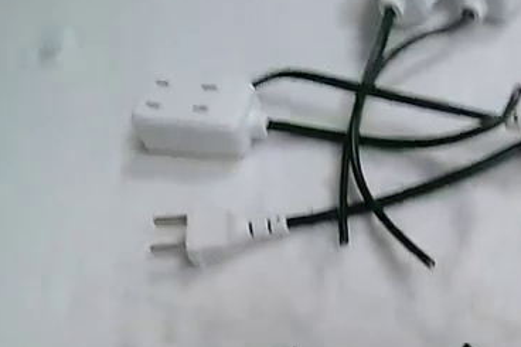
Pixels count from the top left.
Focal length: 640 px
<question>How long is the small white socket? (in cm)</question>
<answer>6</answer>
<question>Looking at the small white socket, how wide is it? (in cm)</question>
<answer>3</answer>
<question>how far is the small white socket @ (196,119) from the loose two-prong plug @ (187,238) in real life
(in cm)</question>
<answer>5</answer>
